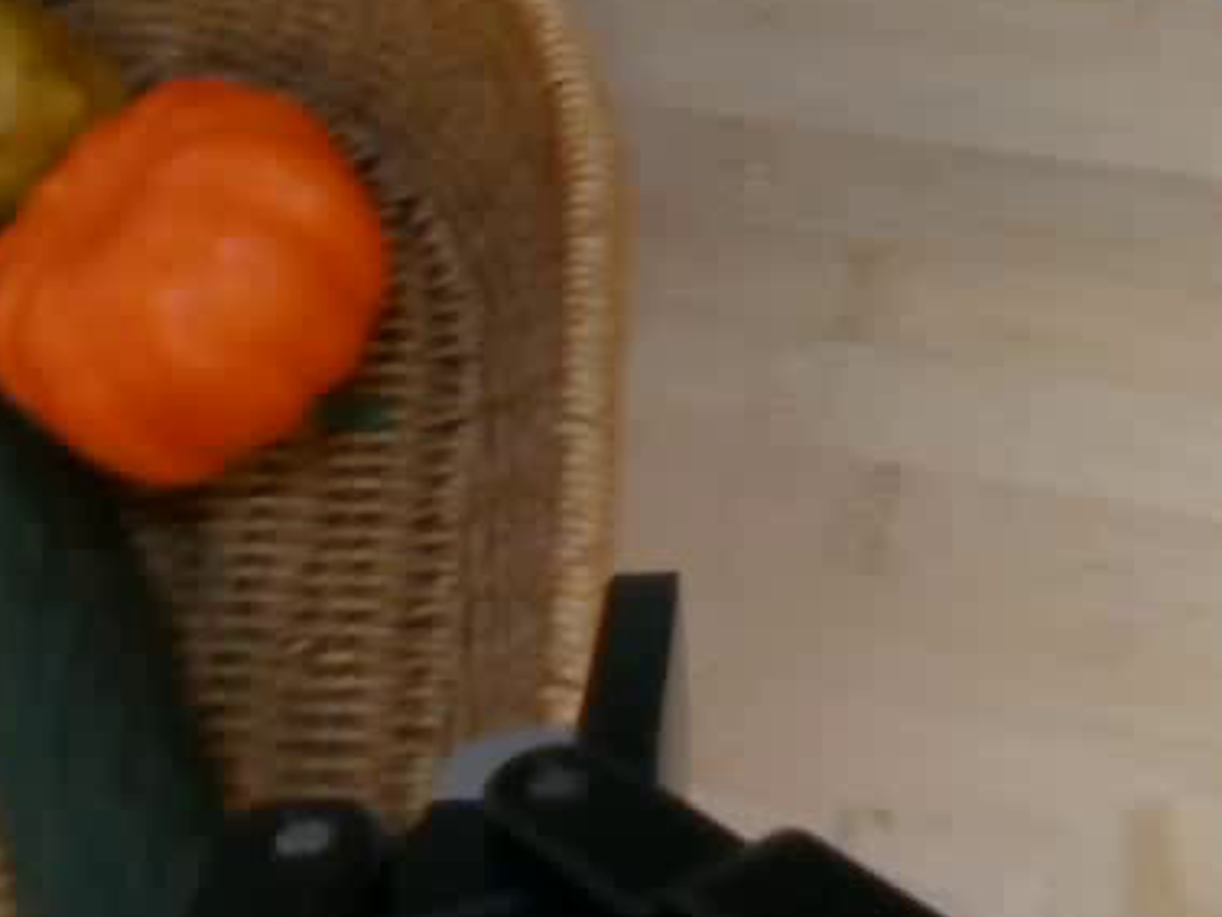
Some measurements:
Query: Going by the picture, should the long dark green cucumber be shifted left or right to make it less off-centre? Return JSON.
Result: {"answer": "right"}
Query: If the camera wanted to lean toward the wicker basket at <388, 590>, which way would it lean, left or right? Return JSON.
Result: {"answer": "left"}
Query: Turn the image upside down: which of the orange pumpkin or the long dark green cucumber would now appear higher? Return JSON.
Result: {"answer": "the long dark green cucumber"}
